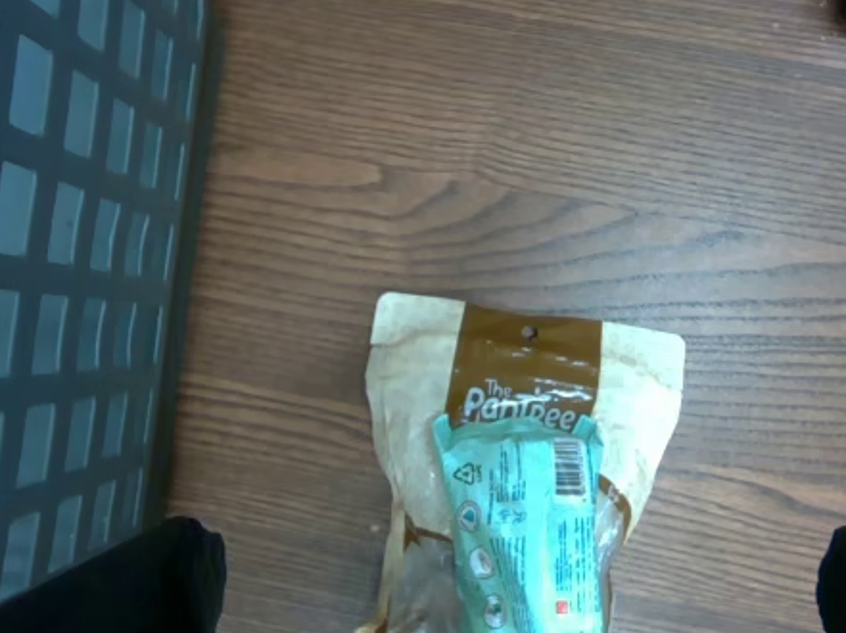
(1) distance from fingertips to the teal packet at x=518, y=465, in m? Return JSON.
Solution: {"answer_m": 0.173}
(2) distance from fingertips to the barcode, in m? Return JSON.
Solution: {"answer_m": 0.182}
